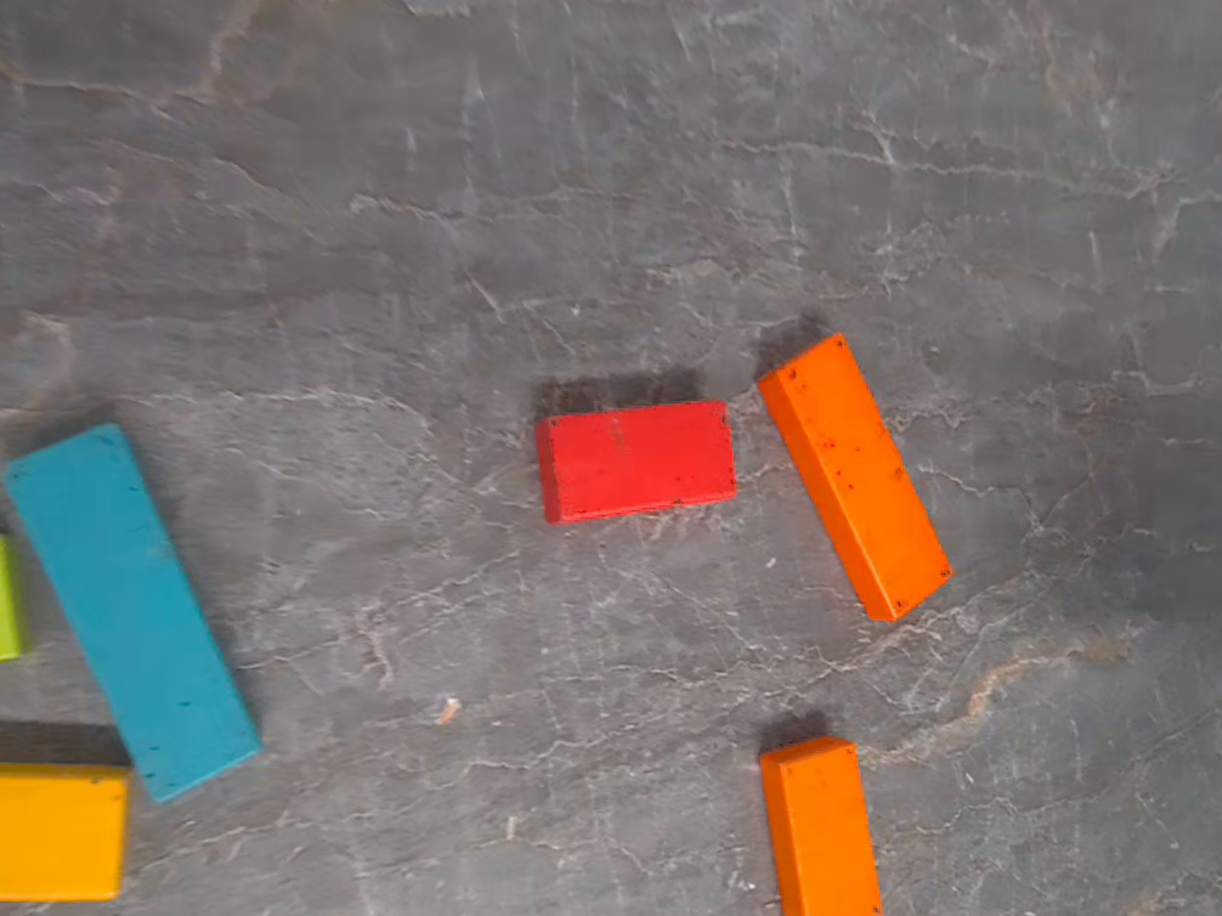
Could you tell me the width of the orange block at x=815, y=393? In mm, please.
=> Approximately 33 mm.
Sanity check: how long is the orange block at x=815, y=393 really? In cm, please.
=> Roughly 8.9 cm.
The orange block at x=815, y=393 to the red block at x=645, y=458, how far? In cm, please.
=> The distance is about 6.6 cm.
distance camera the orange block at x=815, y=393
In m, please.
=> Its depth is about 0.270 m.
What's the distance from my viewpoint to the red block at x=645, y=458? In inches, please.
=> The depth is 9.9 in.
